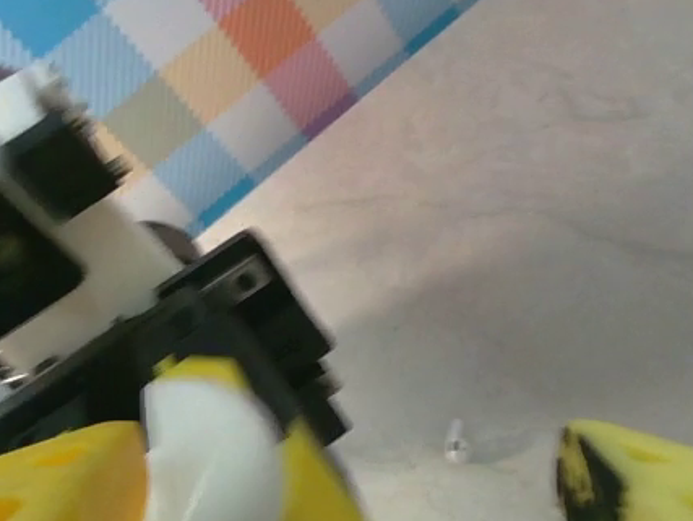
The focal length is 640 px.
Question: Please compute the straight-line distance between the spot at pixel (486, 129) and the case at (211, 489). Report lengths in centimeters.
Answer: Roughly 54.6 centimeters.

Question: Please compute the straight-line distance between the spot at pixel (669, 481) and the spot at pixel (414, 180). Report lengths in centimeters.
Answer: Roughly 54.7 centimeters.

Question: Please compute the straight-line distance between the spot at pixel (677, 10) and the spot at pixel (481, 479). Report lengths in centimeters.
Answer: Roughly 45.2 centimeters.

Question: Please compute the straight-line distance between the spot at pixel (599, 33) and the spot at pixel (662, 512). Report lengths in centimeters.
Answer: Roughly 62.4 centimeters.

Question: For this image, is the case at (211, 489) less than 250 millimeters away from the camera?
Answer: Yes.

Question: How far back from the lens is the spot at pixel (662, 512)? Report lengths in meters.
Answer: Roughly 0.068 meters.

